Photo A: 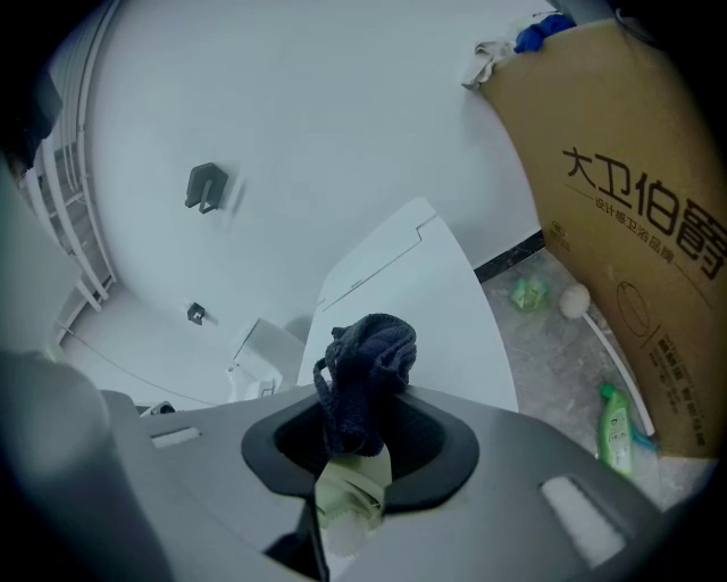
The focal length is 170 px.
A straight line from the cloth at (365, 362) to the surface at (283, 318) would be 104.2 cm long.
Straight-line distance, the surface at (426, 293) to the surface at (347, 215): 44.3 cm.
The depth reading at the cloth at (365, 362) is 8.7 cm.
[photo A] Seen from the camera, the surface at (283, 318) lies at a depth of 99.9 cm.
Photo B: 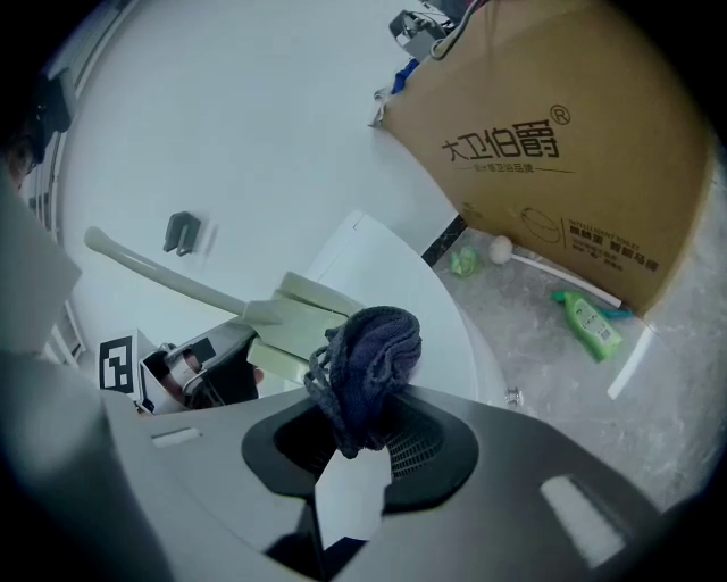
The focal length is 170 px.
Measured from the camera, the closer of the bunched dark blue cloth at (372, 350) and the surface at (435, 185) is the bunched dark blue cloth at (372, 350).
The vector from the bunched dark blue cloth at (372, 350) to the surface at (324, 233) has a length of 67.7 cm.
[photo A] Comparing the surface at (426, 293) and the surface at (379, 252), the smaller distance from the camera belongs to the surface at (426, 293).
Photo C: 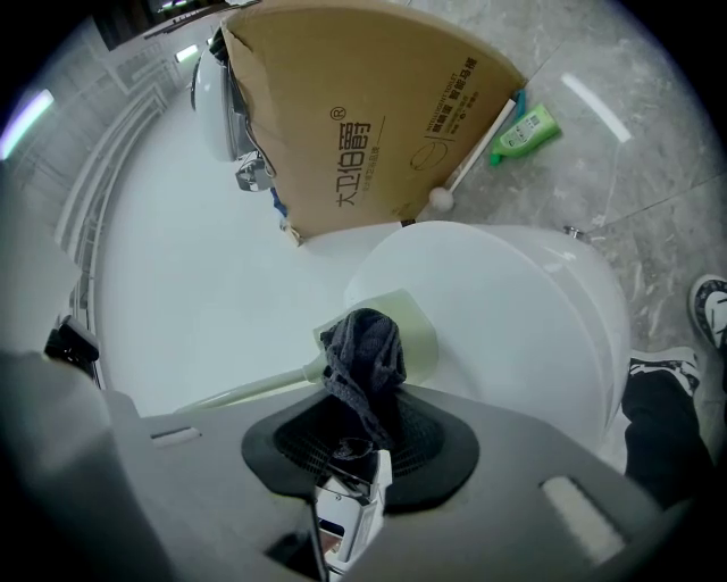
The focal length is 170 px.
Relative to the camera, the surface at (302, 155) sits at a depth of 35.2 cm.
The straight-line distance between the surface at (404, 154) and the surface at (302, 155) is 29.6 cm.
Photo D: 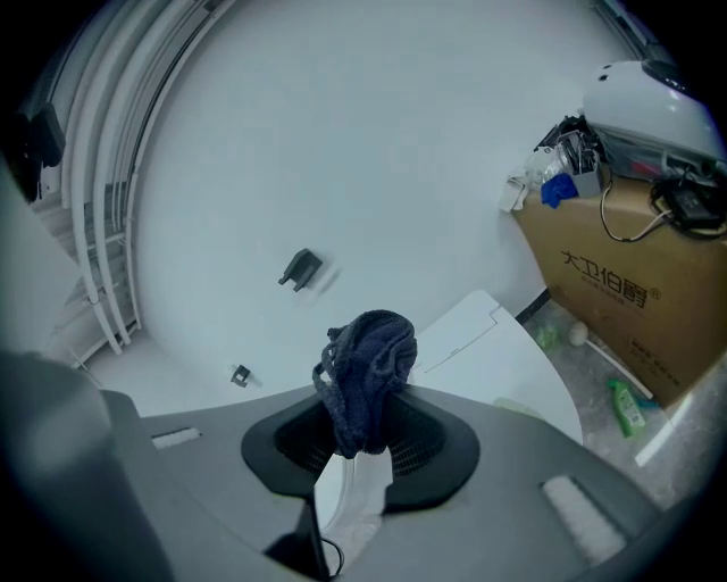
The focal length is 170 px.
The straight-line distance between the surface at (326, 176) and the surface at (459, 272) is 67.5 cm.
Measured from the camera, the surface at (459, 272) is 69.0 cm away.
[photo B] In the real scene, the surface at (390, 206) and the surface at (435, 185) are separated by 23.1 cm, point to point.
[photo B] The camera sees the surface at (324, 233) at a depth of 67.9 cm.
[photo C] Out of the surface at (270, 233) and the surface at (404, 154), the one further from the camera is the surface at (270, 233).
